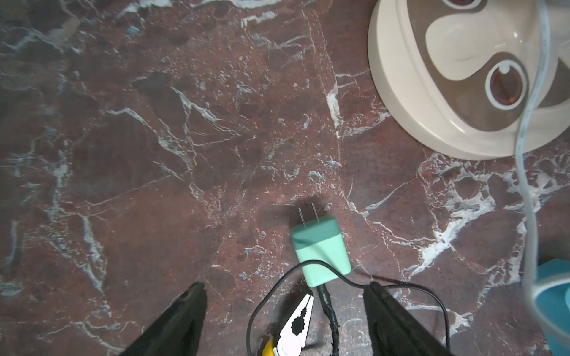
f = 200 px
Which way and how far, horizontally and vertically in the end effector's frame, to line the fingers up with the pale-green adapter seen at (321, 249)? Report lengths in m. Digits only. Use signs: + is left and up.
-0.030, -0.038
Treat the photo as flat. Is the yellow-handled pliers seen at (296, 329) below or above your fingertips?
below
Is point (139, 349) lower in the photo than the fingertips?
yes
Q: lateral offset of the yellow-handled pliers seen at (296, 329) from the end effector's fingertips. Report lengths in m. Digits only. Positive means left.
-0.010
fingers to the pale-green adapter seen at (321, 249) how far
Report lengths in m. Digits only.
0.077
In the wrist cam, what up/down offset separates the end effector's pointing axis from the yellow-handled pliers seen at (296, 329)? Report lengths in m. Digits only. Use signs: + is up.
-0.099
